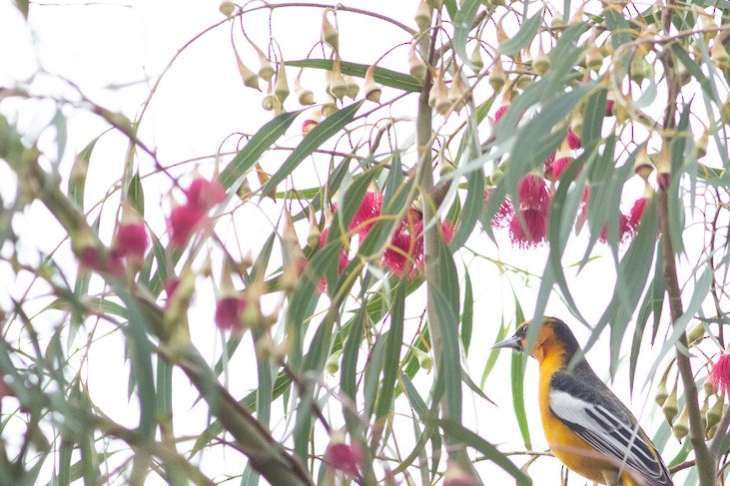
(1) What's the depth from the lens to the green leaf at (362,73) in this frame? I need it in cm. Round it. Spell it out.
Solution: one hundred fifteen centimetres
